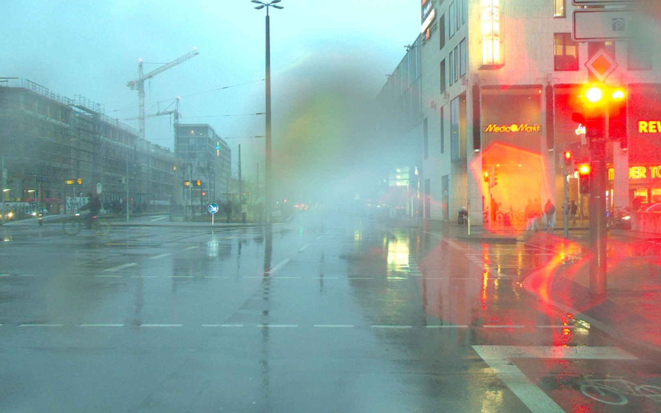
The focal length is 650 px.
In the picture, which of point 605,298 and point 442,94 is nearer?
point 605,298

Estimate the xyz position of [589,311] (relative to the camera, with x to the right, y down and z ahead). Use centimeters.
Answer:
(363, 140, 904)

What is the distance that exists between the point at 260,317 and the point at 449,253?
43.9m

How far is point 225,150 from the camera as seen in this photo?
130 ft

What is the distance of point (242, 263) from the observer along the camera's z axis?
1559 inches

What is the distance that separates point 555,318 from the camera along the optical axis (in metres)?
8.52

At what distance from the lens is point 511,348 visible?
6.82 metres

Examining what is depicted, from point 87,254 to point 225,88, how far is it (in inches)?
585

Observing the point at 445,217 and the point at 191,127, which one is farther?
the point at 445,217

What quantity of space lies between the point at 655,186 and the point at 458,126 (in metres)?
16.5

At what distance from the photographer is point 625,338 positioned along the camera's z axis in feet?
23.7

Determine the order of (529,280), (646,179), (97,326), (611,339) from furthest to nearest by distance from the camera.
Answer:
(646,179), (529,280), (97,326), (611,339)

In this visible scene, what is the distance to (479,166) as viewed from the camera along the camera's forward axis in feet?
147

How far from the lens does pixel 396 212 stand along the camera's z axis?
2236 inches

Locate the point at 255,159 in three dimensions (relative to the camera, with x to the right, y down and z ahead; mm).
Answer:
(-4550, -2734, 39626)

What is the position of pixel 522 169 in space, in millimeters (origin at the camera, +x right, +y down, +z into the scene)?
(15150, -2775, 50990)

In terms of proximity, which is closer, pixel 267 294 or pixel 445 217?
pixel 267 294

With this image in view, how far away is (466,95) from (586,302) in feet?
121

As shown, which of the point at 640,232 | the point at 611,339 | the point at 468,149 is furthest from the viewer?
the point at 468,149

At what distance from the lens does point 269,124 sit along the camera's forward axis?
45670 mm

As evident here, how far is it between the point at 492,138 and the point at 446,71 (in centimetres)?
724

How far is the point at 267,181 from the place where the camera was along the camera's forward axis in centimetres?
4555

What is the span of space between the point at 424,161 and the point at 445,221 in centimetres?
787
